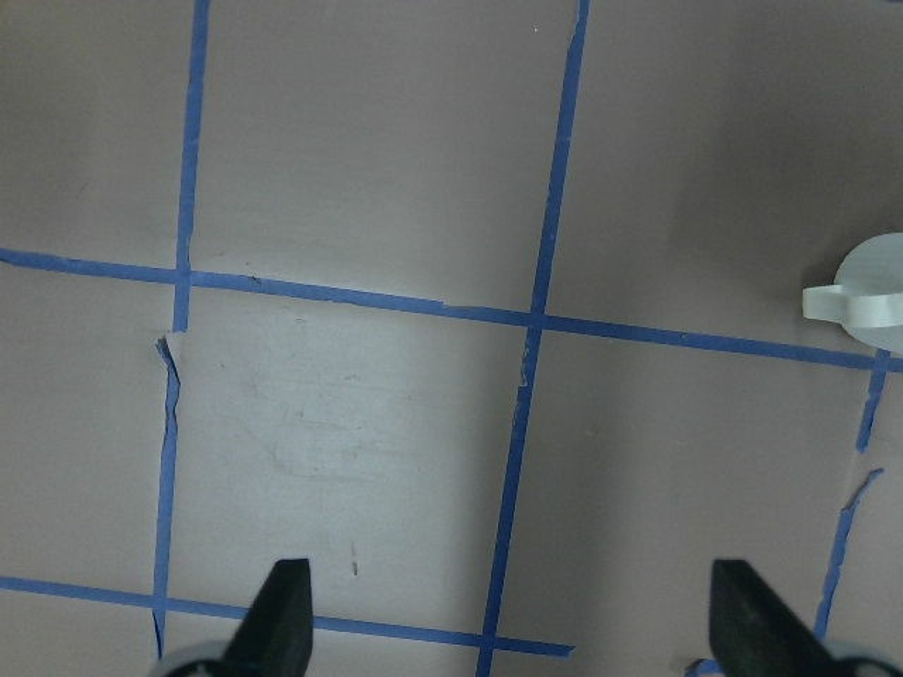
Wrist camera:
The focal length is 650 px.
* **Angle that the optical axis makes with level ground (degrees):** 83
